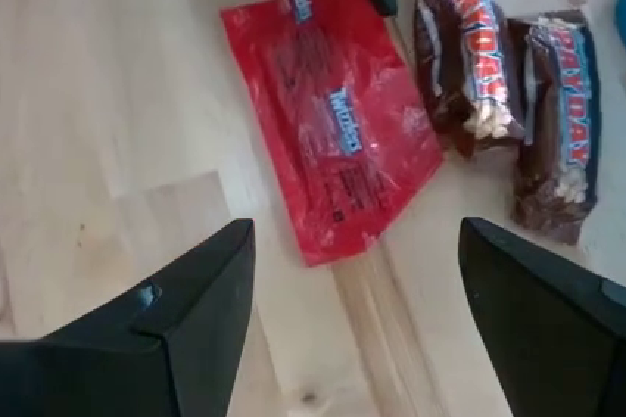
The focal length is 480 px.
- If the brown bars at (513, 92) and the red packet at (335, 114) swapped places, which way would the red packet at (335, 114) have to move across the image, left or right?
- Right.
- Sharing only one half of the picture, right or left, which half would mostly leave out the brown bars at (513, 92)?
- Left.
